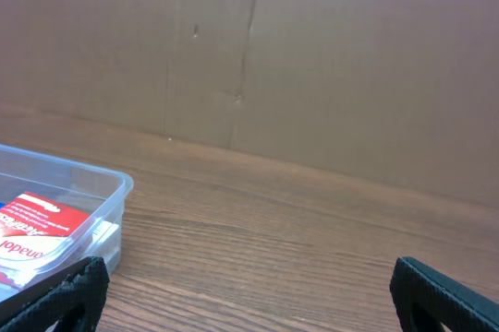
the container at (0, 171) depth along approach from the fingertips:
0.215 metres
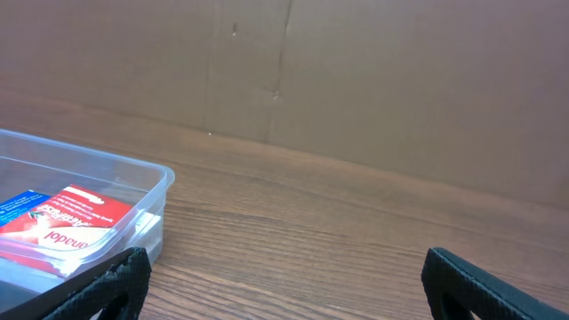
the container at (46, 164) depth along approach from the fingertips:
0.215 metres
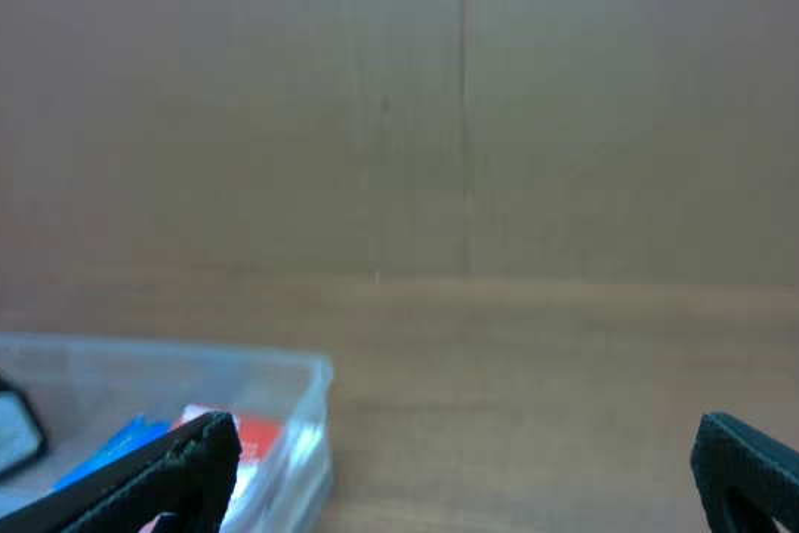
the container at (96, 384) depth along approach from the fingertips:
0.230 metres
